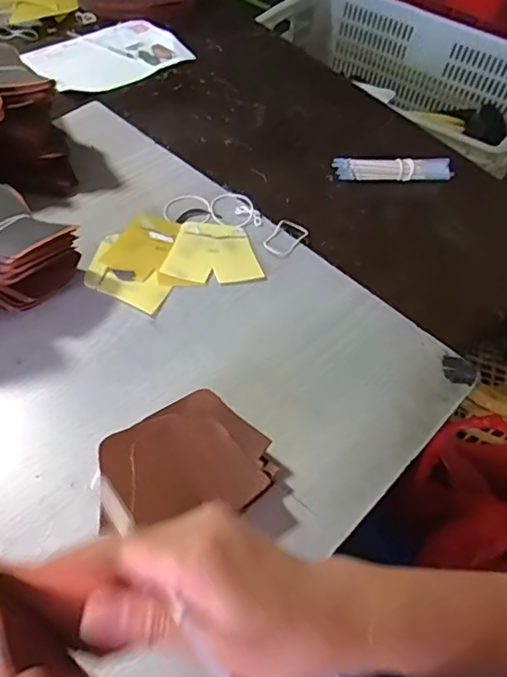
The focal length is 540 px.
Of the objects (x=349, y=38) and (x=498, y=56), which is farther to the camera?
(x=349, y=38)

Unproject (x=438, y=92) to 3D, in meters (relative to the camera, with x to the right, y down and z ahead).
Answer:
(0.470, -0.628, 1.393)

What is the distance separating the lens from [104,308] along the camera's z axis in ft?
1.61

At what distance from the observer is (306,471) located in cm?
42.2

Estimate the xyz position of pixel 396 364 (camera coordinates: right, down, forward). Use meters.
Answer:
(0.127, 0.023, 0.487)

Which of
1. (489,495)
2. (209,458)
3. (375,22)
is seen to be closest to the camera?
(209,458)

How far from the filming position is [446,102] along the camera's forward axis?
4.625 feet

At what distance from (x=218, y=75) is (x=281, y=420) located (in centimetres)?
56.0

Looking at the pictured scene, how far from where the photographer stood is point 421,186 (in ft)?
2.16

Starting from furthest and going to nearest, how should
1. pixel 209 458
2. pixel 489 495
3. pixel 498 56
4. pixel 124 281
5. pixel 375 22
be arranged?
pixel 375 22
pixel 498 56
pixel 489 495
pixel 124 281
pixel 209 458

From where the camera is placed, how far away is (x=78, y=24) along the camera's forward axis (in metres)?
0.83

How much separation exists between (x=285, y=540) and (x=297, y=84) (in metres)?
0.64

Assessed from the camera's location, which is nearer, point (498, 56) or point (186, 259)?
point (186, 259)

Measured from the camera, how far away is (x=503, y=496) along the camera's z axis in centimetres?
84.9

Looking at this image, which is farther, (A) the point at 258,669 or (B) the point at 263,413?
(B) the point at 263,413

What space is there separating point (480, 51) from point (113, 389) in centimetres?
121.5

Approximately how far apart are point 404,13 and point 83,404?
4.226ft

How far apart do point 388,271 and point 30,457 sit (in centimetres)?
38.0

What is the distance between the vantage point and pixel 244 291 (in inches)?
20.51

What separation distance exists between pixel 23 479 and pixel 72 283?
7.54 inches

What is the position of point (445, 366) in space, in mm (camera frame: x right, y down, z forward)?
(172, 25, 493)

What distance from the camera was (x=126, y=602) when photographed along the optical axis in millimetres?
231

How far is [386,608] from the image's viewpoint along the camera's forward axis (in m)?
0.27
